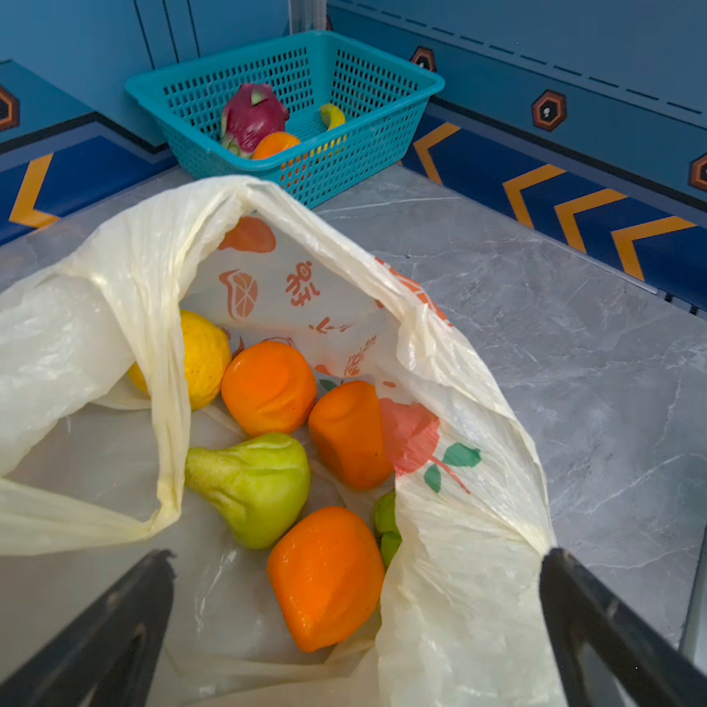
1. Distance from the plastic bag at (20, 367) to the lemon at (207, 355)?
Just about 0.157 meters.
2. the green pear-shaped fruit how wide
0.064 meters or so.
